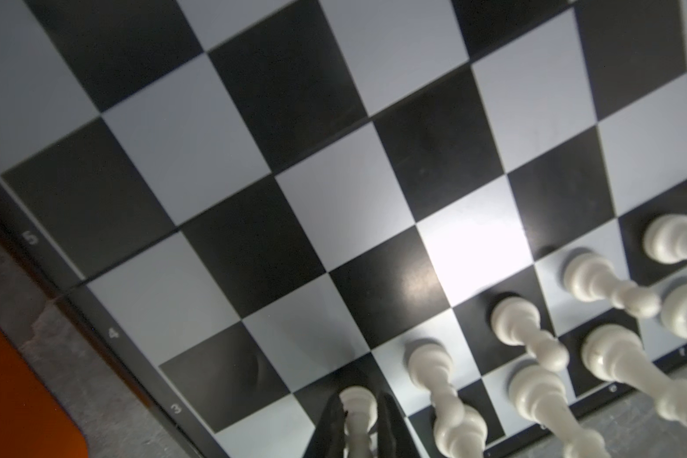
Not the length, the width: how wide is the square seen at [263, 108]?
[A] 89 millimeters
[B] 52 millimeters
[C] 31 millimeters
C

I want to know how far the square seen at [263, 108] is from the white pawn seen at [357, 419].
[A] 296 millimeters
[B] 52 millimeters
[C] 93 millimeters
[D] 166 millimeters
C

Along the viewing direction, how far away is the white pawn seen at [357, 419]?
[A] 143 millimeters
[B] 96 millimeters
B

